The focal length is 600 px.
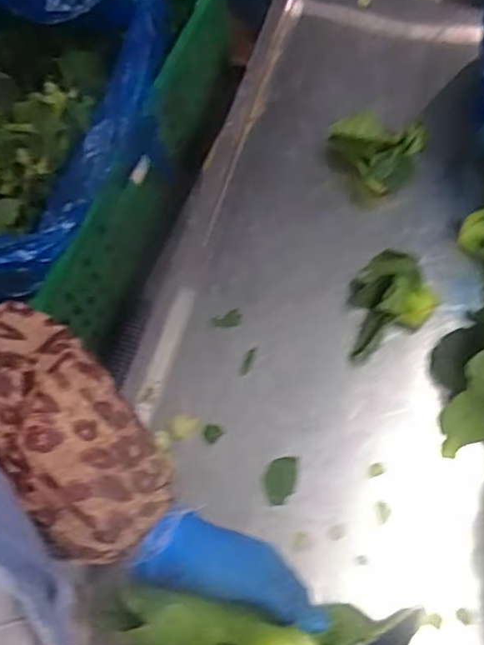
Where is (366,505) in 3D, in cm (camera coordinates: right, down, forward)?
(11.2, 16.5, 51.6)

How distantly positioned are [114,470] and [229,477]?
0.175 metres

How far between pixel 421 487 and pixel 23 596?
0.348 meters

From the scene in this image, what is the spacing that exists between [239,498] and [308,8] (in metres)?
0.618

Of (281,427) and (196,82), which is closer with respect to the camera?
(281,427)

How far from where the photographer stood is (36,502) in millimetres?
380

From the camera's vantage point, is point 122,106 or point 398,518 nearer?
point 398,518

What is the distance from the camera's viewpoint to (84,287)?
2.270 feet

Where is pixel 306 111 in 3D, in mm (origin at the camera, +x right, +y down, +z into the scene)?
(75, -238, 698)

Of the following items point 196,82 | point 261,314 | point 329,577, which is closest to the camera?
point 329,577

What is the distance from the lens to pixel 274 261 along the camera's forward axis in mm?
623

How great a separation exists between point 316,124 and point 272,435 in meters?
0.366

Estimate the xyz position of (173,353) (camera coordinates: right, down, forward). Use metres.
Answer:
(-0.065, 0.032, 0.583)

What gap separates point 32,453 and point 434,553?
349 millimetres

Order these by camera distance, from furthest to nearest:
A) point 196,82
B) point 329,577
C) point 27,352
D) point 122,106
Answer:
point 196,82, point 122,106, point 329,577, point 27,352

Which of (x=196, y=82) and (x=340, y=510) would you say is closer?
(x=340, y=510)

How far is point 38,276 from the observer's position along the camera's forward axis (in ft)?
2.052

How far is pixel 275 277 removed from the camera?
2.026 ft

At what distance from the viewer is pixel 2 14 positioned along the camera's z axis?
33.71 inches

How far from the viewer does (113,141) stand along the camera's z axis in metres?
0.681

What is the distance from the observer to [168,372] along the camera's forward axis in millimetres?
574

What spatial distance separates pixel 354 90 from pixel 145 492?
1.769 ft

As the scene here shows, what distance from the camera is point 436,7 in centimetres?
77.5
